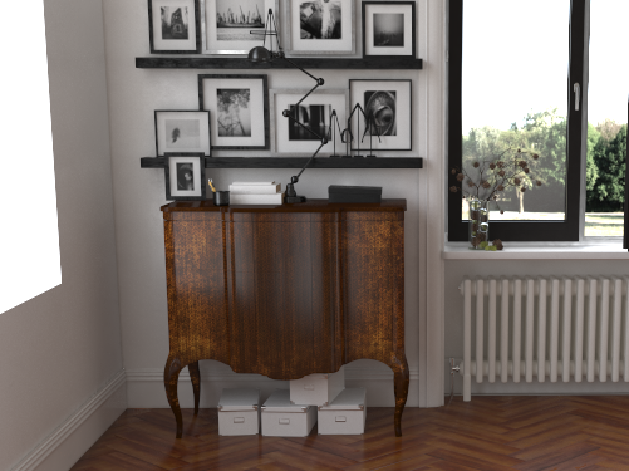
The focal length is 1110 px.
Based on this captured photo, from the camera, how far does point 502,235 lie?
648cm

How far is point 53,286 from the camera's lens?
530cm

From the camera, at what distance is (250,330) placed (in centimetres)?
569

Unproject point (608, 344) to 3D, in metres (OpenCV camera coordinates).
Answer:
(1.77, 0.65, 6.55)

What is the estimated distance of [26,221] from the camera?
5.39 m

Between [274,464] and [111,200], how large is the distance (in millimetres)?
1854

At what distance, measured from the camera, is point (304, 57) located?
6.21m

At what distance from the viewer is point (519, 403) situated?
637 cm

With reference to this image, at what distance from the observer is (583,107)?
6378 millimetres

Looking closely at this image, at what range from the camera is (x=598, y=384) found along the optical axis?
21.8 feet

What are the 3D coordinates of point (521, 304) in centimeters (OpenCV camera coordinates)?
(125, 41, 664)

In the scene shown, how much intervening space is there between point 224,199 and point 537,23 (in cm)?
210

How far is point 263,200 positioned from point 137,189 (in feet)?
2.87

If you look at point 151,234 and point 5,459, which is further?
point 151,234

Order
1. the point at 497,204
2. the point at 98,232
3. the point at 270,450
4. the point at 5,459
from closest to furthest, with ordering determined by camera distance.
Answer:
the point at 5,459 → the point at 270,450 → the point at 98,232 → the point at 497,204

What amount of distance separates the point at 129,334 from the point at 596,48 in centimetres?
495

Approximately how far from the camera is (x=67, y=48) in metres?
5.62

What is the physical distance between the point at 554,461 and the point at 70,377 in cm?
238

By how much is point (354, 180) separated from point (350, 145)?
198 mm

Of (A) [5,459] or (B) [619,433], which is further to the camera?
(B) [619,433]

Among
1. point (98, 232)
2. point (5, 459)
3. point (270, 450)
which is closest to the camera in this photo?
point (5, 459)

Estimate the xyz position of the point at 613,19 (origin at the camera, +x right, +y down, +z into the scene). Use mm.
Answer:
(2498, -1810, 9290)

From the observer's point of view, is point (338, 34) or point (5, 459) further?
point (338, 34)
